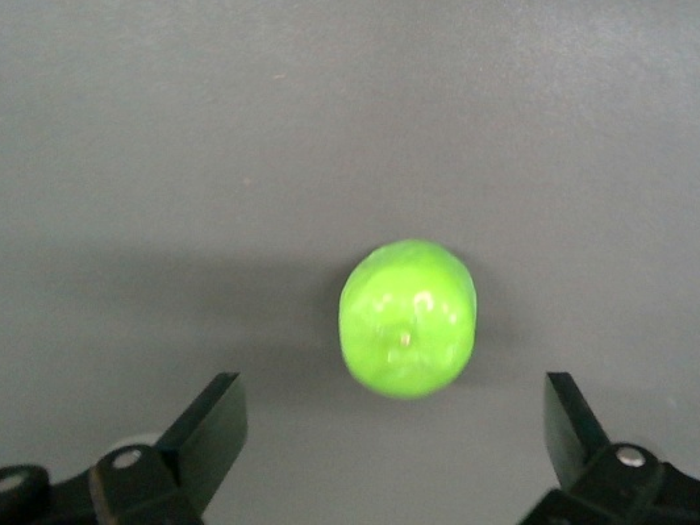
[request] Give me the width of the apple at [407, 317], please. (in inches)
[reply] Something like 2.6 inches.
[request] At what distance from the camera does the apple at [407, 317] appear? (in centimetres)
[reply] I'd say 23.0 centimetres.
